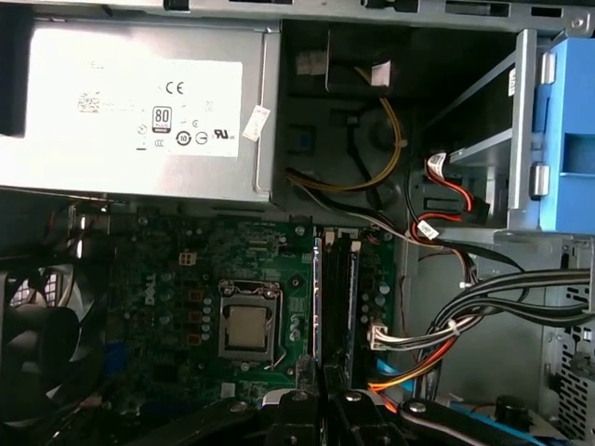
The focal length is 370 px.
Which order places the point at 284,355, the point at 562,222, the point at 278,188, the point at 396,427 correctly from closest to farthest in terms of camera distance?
the point at 396,427, the point at 562,222, the point at 278,188, the point at 284,355

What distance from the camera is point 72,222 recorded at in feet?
0.859

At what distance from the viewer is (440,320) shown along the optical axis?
261 millimetres

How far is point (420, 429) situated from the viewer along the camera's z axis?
3.88 inches

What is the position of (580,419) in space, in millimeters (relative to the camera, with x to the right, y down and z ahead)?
(224, 151, 288)

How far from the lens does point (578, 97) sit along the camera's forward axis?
0.497ft

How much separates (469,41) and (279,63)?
90 mm

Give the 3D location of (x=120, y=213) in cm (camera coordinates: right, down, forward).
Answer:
(-14.6, -1.2, 30.5)

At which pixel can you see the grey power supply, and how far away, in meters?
(130, 107), 0.165 meters

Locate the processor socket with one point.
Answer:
[248,322]

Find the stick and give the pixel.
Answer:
(317, 297)

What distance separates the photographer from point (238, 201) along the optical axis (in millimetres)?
168

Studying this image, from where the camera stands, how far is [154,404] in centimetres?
30.7

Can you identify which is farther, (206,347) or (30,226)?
(206,347)

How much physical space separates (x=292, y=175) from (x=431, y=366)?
0.172 metres

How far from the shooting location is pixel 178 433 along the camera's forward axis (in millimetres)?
95

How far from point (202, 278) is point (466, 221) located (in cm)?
20.5

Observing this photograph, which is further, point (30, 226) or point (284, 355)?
point (284, 355)

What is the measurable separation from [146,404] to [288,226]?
192 millimetres

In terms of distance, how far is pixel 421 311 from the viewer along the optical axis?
0.319 meters
